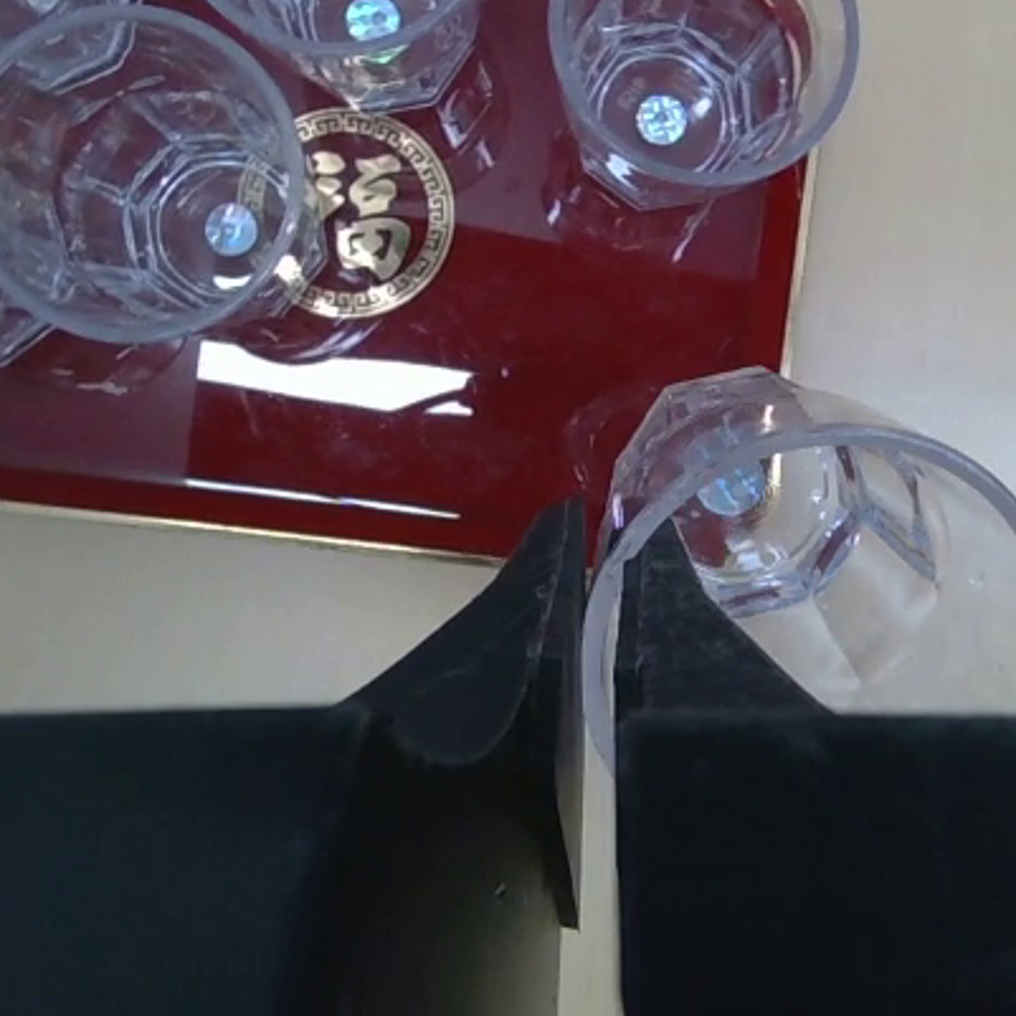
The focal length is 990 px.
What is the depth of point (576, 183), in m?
0.268
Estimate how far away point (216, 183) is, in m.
0.252
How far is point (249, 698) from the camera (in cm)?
26.0
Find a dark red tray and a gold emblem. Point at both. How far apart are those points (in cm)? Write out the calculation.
Dark red tray: pixel (426, 421), depth ≈ 26.4 cm
Gold emblem: pixel (366, 155), depth ≈ 26.2 cm
Offset in the image plane ≈ 7.2 cm
Depth offset = 26.4 - 26.2 = 0.2 cm
Distance = √(offset in the image plane² + depth offset²) = √(7.2² + 0.2²) = 7.2 cm
